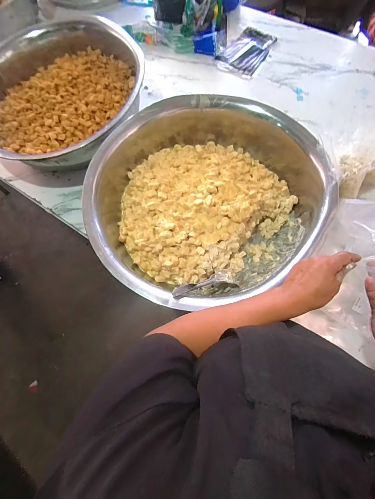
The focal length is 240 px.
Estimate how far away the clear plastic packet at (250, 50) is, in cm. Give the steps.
Edge pixels: (258, 29), (232, 72)
Actual span ≈ 19.6 cm
Span in the image = √((258 − 232)² + (72 − 29)²) = 50 px
Distance from the camera = focal length × actual span ÷ span in the image = 240 × 19.6 ÷ 50 = 94.1 cm
